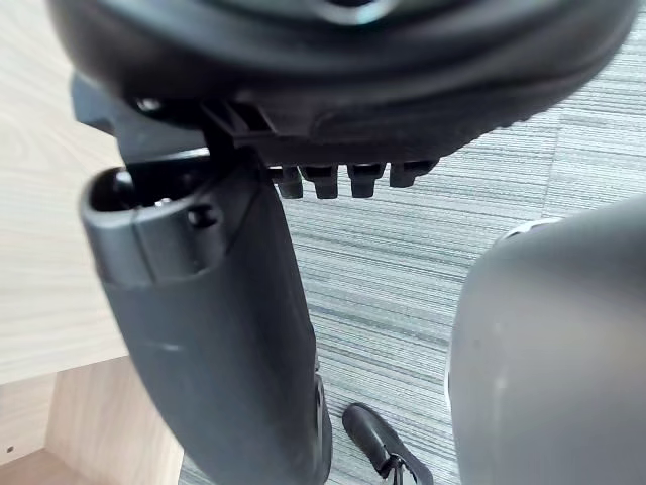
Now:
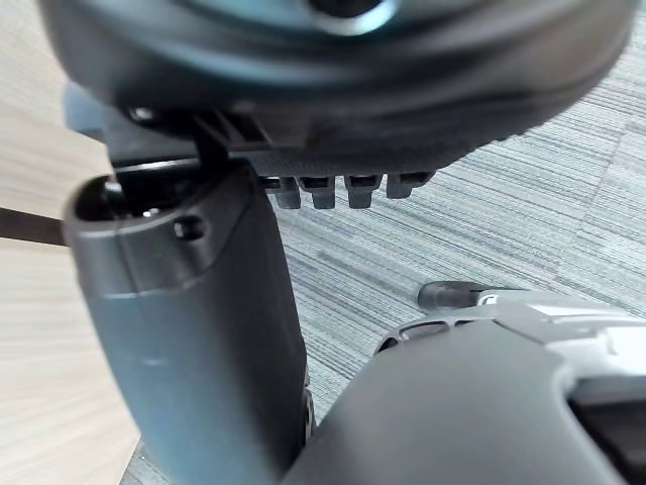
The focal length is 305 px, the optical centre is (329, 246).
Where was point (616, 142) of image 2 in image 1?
[554, 139]
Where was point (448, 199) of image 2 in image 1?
[408, 227]
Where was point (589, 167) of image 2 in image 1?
[534, 168]
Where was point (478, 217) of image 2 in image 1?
[441, 238]
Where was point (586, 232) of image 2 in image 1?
hidden
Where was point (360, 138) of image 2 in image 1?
on the gripper
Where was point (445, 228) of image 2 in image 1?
[412, 256]
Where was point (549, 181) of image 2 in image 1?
[499, 190]
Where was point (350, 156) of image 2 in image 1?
on the gripper
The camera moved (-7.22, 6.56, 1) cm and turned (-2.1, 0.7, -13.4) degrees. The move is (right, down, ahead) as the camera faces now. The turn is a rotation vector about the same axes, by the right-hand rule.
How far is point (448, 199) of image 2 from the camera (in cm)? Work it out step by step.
Match in image 1: (408, 227)
Lens distortion: small
Without the rotation = (408, 227) rotated by (2.1, -0.7, 13.4) degrees = (408, 234)
Parallax in x = 408 - 448 = -40 px
Pixels from centre = 408 - 329 = 79 px
Depth = (focal length × move right - pixels from centre × move ahead) / parallax = (305 × (-7.22) - 79 × 1) / (-40) = (-2202.1 - 79) / (-40) = -2281.1 / (-40) = 57.0 cm
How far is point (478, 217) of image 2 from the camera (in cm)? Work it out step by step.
Match in image 1: (441, 238)
Lens distortion: small
Without the rotation = (441, 238) rotated by (2.1, -0.7, 13.4) degrees = (437, 253)
Parallax in x = 437 - 478 = -41 px
Pixels from centre = 437 - 329 = 108 px
Depth = (focal length × move right - pixels from centre × move ahead) / parallax = (305 × (-7.22) - 108 × 1) / (-41) = (-2202.1 - 108) / (-41) = -2310.1 / (-41) = 56.3 cm
